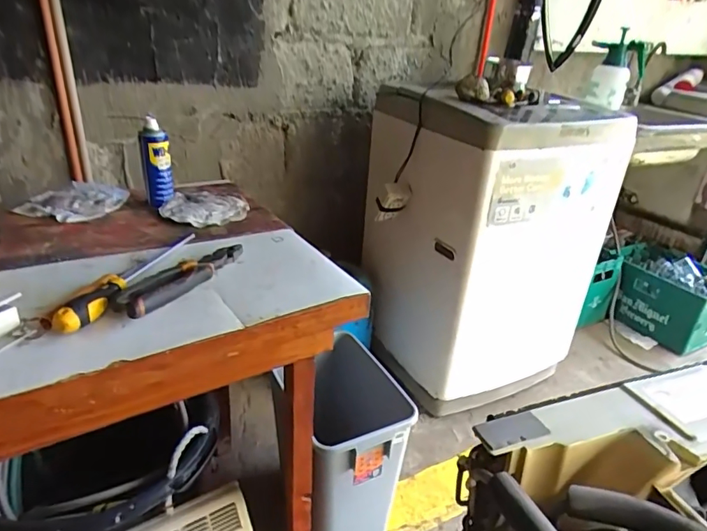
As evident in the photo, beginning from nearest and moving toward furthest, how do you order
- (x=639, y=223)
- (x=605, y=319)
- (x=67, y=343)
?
(x=67, y=343) → (x=605, y=319) → (x=639, y=223)

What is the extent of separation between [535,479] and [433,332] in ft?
3.259

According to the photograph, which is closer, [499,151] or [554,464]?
[554,464]

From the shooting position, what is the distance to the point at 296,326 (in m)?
0.654

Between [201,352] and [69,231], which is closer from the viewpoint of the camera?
[201,352]

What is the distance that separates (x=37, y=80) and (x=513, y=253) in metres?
1.249

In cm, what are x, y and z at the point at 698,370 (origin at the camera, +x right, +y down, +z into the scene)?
(37.8, 11.5, 53.8)

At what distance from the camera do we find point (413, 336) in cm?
147.9

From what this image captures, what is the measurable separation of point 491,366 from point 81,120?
1.338 m

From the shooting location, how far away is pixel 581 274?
1.475 metres

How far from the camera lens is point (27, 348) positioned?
554 mm

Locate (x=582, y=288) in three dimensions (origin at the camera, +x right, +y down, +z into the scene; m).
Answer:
(0.703, 0.070, 1.505)

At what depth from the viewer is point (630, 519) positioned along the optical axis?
0.383m

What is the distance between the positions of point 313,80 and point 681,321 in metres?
1.635

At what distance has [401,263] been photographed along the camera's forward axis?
57.07 inches

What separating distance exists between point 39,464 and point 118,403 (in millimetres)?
758

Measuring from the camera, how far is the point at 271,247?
82.3cm

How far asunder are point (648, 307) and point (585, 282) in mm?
675

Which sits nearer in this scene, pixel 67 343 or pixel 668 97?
pixel 67 343

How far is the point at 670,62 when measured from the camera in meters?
2.073

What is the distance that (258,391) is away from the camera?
159.7 cm

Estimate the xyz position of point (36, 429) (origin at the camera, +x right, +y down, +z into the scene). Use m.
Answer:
(-0.354, 0.183, 0.546)

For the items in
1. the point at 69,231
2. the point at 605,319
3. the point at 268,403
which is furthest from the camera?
the point at 605,319
